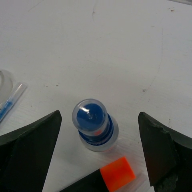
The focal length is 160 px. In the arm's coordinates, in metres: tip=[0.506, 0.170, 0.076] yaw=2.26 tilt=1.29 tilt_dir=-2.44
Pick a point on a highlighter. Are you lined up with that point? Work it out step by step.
Highlighter: at (115, 173)
Going straight down, the gripper lands at: (103, 128)
Offset right in the picture ≈ 0.015 m
Offset up in the picture ≈ -0.051 m
Picture right, in the arm's axes = (cos(yaw), sin(yaw)) = (cos(2.26), sin(2.26)) = (-0.636, 0.772)
Picture up, in the arm's axes = (-sin(yaw), cos(yaw)) = (-0.772, -0.636)
Move = offset right × picture right + offset up × picture up = 0.015 × (-0.636, 0.772) + (-0.051) × (-0.772, -0.636) = (0.030, 0.044) m
Target = tip + move = (0.506, 0.170) + (0.030, 0.044) = (0.536, 0.214) m
Distance to move = √(0.030² + 0.044²) = 0.053 m
Lined up (within 0.02 m)? 0.053 ≥ 0.02, so no
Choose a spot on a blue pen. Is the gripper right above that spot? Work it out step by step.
Blue pen: at (2, 110)
Going straight down, the gripper lands at: (103, 128)
Offset right in the picture ≈ -0.135 m
Offset up in the picture ≈ 0.023 m
Picture right, in the arm's axes = (cos(yaw), sin(yaw)) = (cos(2.26), sin(2.26)) = (-0.636, 0.772)
Picture up, in the arm's axes = (-sin(yaw), cos(yaw)) = (-0.772, -0.636)
Move = offset right × picture right + offset up × picture up = -0.135 × (-0.636, 0.772) + 0.023 × (-0.772, -0.636) = (0.068, -0.119) m
Target = tip + move = (0.506, 0.170) + (0.068, -0.119) = (0.574, 0.051) m
Distance to move = √(0.068² + (-0.119)²) = 0.137 m
Lined up (within 0.02 m)? 0.137 ≥ 0.02, so no
